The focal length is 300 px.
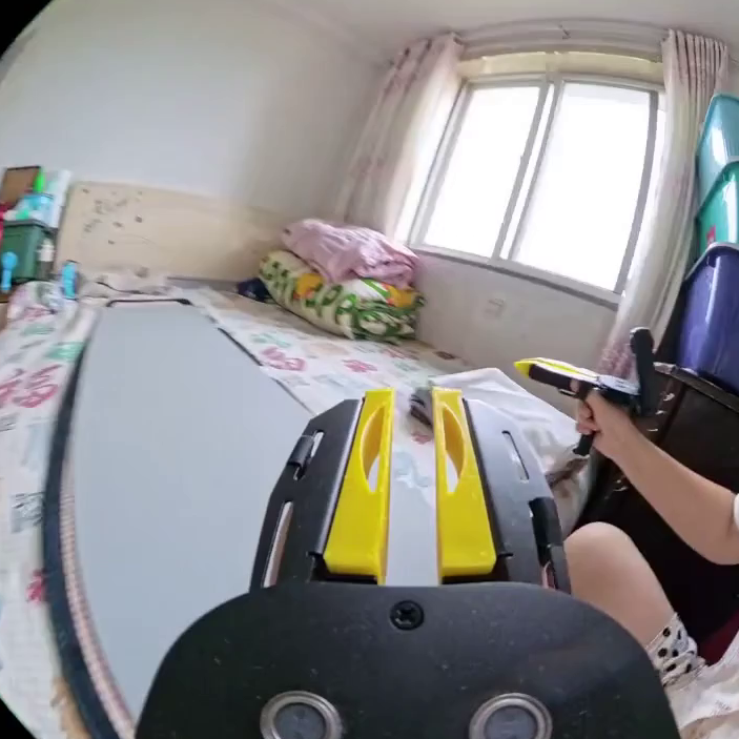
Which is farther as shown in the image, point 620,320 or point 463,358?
point 463,358

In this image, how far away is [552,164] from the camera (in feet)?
6.020

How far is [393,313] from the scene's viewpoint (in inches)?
91.63

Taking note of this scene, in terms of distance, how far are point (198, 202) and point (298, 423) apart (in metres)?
2.862

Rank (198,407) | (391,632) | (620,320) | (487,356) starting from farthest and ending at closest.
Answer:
(487,356), (620,320), (198,407), (391,632)

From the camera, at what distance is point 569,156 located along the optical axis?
171.3cm

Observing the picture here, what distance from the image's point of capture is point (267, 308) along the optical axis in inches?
97.32

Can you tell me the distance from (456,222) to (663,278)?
196.1cm

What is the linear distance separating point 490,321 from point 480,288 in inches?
10.78

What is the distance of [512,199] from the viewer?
7.027ft

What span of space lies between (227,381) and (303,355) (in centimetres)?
56.7

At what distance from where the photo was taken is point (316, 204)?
325.3 centimetres

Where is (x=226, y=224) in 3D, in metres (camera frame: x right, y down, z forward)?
(-1.508, -1.481, 2.703)

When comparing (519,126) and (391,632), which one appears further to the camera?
(519,126)

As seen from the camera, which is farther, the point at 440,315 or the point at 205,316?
the point at 440,315

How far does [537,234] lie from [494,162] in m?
0.909

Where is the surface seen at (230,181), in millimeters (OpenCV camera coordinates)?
(-1487, -1919, 2564)

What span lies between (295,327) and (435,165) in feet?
7.388

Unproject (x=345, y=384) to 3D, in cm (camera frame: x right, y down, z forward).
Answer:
(-10.4, 6.1, 126.4)

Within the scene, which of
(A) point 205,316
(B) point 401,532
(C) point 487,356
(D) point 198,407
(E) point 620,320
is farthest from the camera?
(C) point 487,356

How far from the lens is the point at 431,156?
8.602 feet

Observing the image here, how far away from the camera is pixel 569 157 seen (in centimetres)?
171.4

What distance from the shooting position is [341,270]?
2.104 metres
